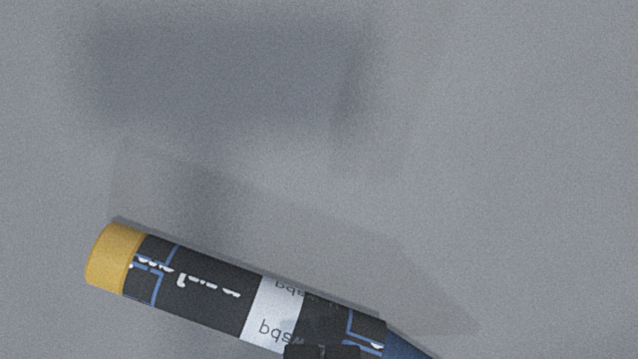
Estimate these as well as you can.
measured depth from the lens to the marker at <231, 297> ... 15.1 cm
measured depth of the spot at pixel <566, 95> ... 15.1 cm
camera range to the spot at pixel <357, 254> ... 16.5 cm
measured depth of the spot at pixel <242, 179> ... 16.1 cm
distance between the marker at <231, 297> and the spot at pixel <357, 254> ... 3.8 cm
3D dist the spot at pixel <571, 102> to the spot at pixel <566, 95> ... 0.2 cm
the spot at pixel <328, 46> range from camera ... 15.1 cm
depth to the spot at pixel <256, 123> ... 15.7 cm
